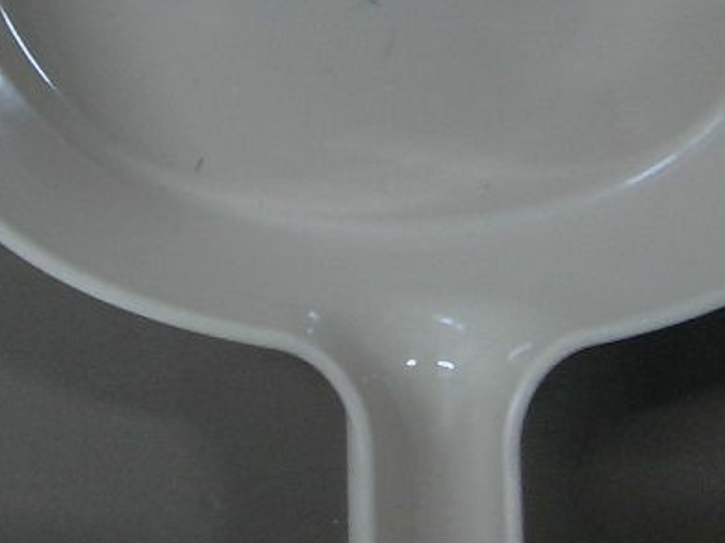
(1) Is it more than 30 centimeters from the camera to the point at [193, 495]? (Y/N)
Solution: N.
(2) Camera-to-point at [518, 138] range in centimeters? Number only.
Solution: 20.1
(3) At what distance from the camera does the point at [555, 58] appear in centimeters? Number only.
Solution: 20.0
